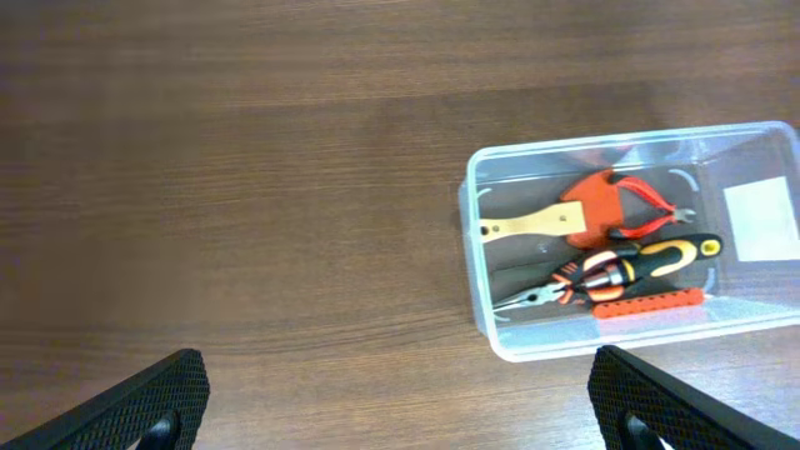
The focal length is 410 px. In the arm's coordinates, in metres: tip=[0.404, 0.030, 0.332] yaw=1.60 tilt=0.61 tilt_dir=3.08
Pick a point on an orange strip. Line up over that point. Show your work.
Orange strip: at (648, 301)
Where the gripper would land: (381, 306)
Offset right in the picture ~ 0.283 m
Offset up in the picture ~ 0.007 m
Picture right, in the arm's axes = (cos(yaw), sin(yaw)) = (cos(1.60), sin(1.60)) = (-0.029, 1.000)
Picture up, in the arm's axes = (-sin(yaw), cos(yaw)) = (-1.000, -0.029)
Move = offset right * picture right + offset up * picture up = 0.283 * (-0.029, 1.000) + 0.007 * (-1.000, -0.029) = (-0.015, 0.283) m
Goal = tip + move = (0.404, 0.030) + (-0.015, 0.283) = (0.389, 0.313) m
Length of the move = sqrt((-0.015)**2 + 0.283**2) = 0.283 m
Already lined up (within 0.02 m)? 0.283 >= 0.02, so no
